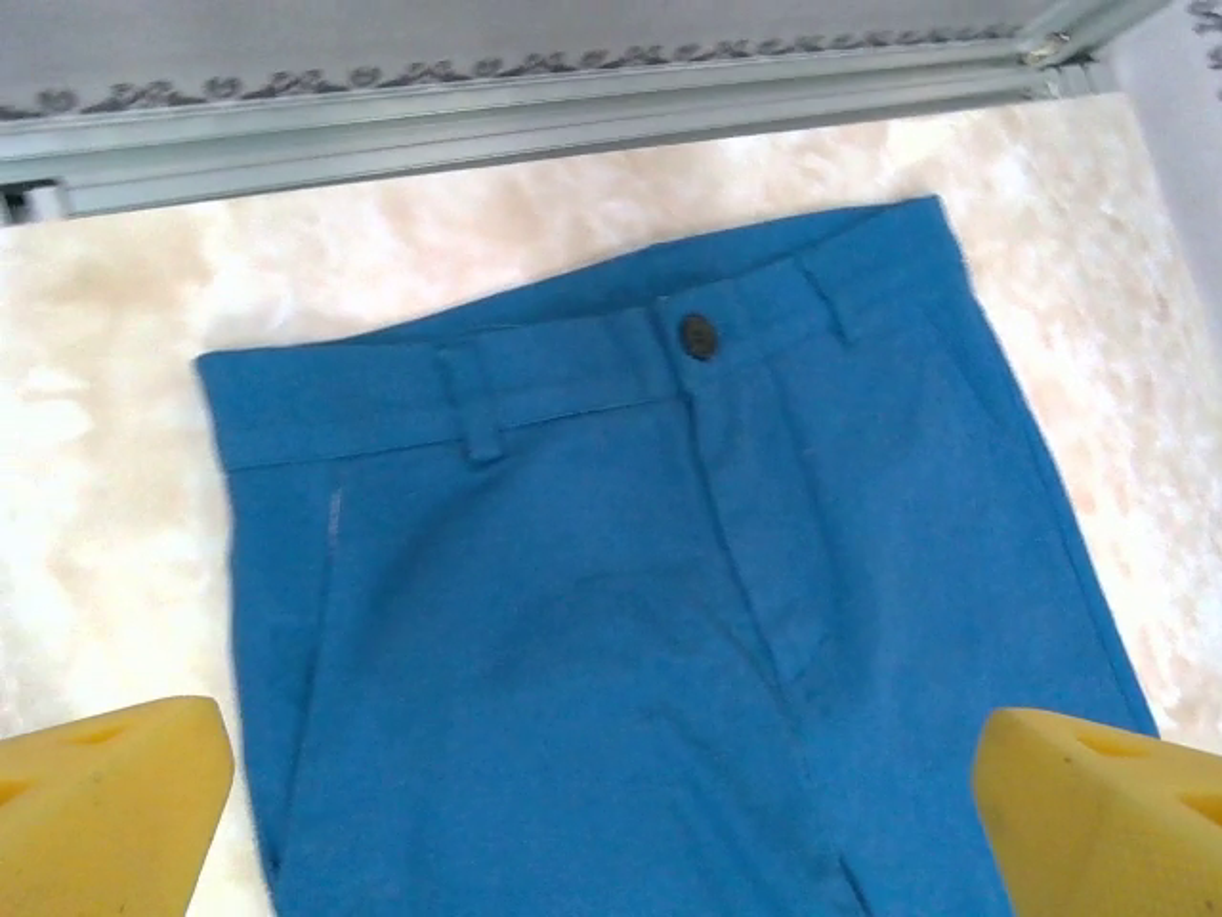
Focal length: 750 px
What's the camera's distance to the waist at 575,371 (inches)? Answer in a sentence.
From the viewpoint of this photo, the waist at 575,371 is 12 inches away.
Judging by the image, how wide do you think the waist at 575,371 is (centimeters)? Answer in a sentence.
The waist at 575,371 measures 6 centimeters across.
